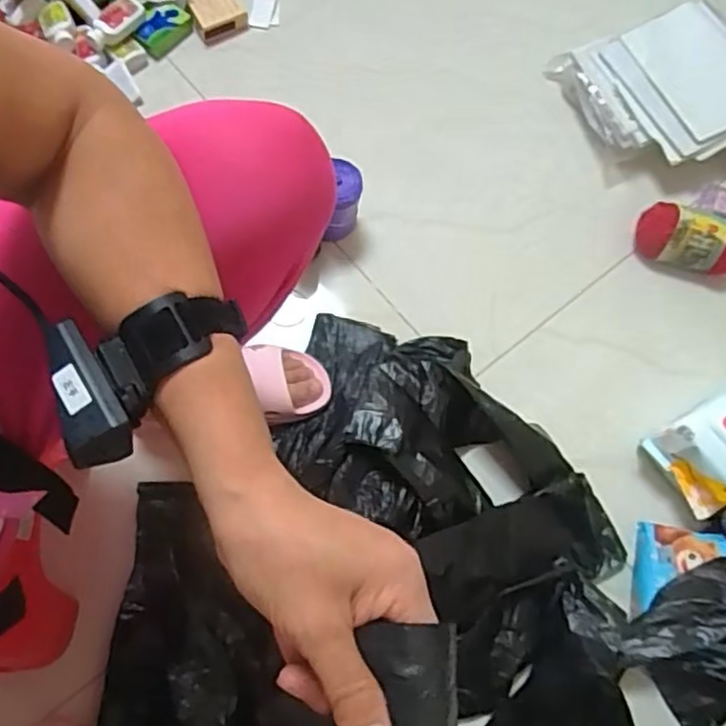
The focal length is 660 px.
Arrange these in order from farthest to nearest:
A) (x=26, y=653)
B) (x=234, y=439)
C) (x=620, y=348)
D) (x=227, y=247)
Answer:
1. (x=620, y=348)
2. (x=26, y=653)
3. (x=227, y=247)
4. (x=234, y=439)

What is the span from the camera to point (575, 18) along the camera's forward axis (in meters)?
1.043

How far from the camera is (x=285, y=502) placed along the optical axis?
0.914 feet

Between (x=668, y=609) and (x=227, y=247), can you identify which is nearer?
(x=227, y=247)

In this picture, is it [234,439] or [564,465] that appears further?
[564,465]

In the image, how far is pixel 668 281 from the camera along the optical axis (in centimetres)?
90.8

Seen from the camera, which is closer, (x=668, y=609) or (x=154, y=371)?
(x=154, y=371)

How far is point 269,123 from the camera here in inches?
14.93

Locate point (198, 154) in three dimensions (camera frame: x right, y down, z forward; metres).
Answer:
(-0.094, -0.119, 0.367)

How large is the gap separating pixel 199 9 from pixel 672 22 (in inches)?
25.97

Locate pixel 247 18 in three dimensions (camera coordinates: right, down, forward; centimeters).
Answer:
(-17.5, -51.8, 96.6)

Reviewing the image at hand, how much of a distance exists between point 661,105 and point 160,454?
0.788 metres

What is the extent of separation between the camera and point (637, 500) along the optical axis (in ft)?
2.661

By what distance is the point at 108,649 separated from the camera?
0.713 metres

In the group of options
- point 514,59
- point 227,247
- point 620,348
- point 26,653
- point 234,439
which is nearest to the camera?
point 234,439

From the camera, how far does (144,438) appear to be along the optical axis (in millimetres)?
773

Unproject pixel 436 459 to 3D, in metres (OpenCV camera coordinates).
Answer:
(0.076, 0.103, 0.737)

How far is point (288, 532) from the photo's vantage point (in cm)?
27.3

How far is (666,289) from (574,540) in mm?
359

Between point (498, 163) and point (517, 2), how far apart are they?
32.2cm

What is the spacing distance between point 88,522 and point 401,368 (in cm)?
40.5

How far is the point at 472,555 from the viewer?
72.2 cm

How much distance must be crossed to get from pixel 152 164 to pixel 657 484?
702 mm
